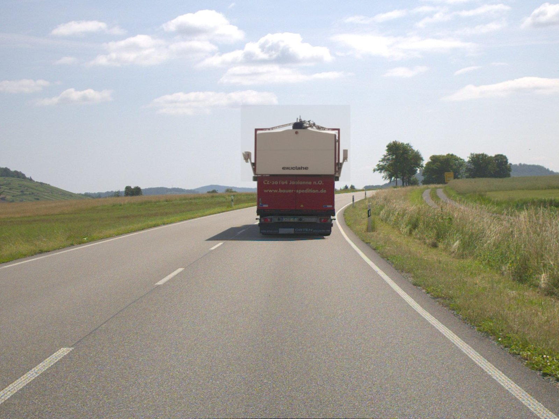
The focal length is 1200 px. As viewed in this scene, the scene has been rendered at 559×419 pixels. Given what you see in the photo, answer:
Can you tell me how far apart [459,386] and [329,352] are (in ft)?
6.64

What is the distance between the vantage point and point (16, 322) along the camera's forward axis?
1388 cm

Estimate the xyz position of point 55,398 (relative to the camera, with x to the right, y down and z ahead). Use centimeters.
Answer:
(-162, 136, 868)

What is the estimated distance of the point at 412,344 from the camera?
39.2ft

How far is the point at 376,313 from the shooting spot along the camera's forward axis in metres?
15.0

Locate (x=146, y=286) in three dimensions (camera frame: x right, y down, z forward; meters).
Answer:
(-2.09, 1.21, 18.87)

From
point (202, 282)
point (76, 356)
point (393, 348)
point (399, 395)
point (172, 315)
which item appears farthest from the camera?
point (202, 282)

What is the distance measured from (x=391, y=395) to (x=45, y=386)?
2654mm

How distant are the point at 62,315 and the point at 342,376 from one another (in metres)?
5.72

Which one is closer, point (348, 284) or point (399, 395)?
point (399, 395)

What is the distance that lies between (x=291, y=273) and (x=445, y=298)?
509 centimetres

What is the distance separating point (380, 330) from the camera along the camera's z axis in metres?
13.2

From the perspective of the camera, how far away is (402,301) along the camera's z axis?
1659 centimetres

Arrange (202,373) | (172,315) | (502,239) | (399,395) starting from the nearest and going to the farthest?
(399,395)
(202,373)
(172,315)
(502,239)

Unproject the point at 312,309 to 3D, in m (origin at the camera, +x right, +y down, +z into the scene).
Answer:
(0.43, 1.28, 15.34)

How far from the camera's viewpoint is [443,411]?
8.36 meters

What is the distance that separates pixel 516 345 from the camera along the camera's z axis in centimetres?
1187

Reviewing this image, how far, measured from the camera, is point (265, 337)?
12.3 meters

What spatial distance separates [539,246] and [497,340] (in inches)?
349

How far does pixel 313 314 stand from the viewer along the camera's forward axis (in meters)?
14.8

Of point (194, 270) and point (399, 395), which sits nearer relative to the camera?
point (399, 395)

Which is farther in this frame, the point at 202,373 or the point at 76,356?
the point at 76,356

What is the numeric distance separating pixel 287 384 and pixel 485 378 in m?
1.66
